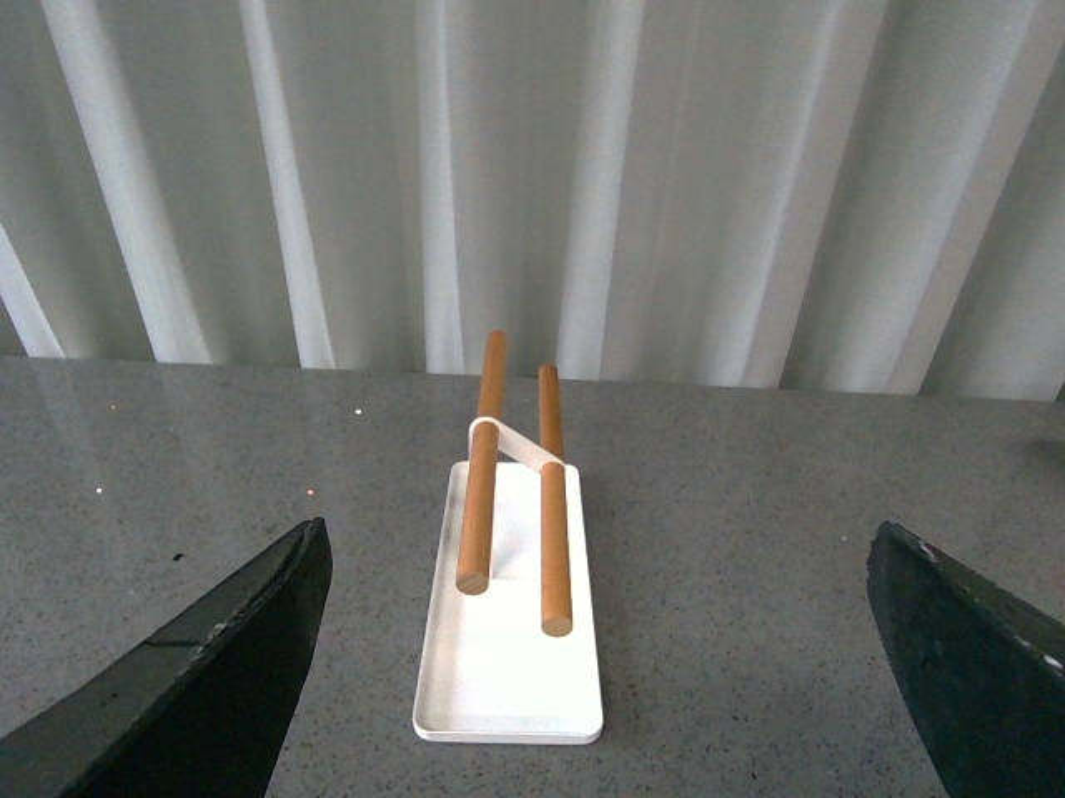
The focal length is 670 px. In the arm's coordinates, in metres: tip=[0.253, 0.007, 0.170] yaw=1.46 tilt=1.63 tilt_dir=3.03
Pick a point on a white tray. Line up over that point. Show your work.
White tray: at (508, 697)
Where the gripper would land: below the image
Gap right in the image ≈ -0.016 m
Gap up in the image ≈ 0.186 m
Image right, in the arm's axes = (cos(yaw), sin(yaw)) = (cos(1.46), sin(1.46)) = (0.111, 0.994)
Image up, in the arm's axes = (-sin(yaw), cos(yaw)) = (-0.994, 0.111)
Move = gap right · image right + gap up · image up = -0.016 · (0.111, 0.994) + 0.186 · (-0.994, 0.111) = (-0.187, 0.005) m
Target = tip + move = (0.253, 0.007) + (-0.187, 0.005) = (0.066, 0.012) m
Distance to move = √((-0.187)² + 0.005²) = 0.187 m
Lined up before moving (within 0.02 m)? 0.187 ≥ 0.02, so no
